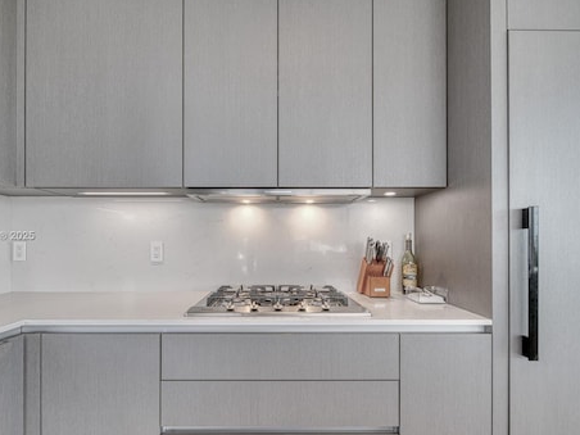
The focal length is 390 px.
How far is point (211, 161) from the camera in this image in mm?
1651

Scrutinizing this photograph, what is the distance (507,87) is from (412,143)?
0.39m

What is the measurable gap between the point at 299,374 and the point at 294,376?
0.07 ft

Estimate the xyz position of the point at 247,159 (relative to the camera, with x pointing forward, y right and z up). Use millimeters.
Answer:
(1655, -182, 241)

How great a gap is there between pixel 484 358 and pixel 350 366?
1.53 feet

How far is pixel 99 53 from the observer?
164cm

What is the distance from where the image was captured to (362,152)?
167cm

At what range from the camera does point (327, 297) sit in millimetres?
1700

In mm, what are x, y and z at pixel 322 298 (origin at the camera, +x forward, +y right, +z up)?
(1644, 138, -345)

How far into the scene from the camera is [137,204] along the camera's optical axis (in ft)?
6.62

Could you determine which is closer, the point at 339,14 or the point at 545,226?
the point at 545,226

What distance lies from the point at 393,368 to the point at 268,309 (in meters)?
0.49

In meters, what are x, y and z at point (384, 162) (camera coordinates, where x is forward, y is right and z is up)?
(1.67, 0.40, 0.23)

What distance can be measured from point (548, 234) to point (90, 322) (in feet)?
5.29

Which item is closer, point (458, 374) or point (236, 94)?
point (458, 374)

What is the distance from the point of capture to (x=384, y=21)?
1.69 m

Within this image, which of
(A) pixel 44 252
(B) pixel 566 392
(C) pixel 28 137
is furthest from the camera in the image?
(A) pixel 44 252

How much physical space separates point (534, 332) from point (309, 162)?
102cm

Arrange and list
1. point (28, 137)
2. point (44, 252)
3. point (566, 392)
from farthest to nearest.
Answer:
point (44, 252) > point (28, 137) > point (566, 392)

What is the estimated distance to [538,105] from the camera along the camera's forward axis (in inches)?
55.0

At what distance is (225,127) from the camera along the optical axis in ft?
5.44

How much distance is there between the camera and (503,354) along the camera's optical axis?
1353 millimetres
